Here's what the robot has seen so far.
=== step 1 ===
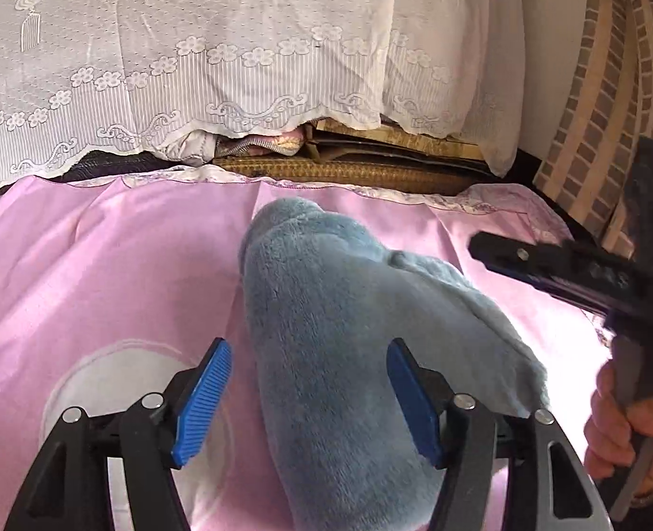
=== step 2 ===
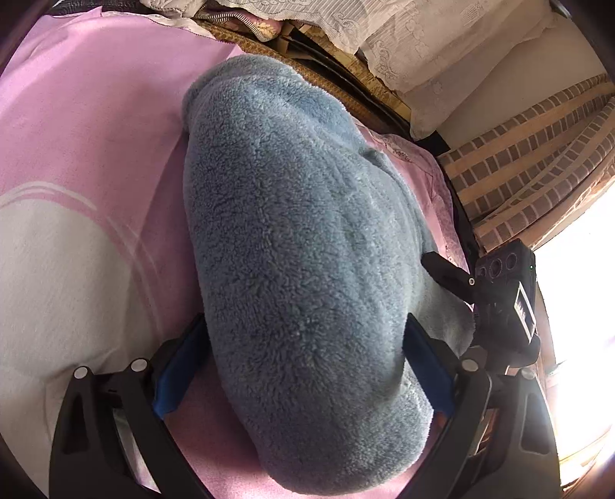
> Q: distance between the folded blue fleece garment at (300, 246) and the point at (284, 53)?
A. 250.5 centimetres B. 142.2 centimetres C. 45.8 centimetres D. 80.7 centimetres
C.
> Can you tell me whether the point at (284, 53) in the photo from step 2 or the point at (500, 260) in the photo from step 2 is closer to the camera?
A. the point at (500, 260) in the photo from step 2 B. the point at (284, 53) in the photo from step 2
A.
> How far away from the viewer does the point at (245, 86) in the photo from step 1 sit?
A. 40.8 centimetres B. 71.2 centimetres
A.
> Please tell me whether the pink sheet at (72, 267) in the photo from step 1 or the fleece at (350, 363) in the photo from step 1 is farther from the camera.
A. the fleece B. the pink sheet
B.
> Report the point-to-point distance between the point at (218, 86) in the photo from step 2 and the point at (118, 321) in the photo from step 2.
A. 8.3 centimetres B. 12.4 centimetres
B.
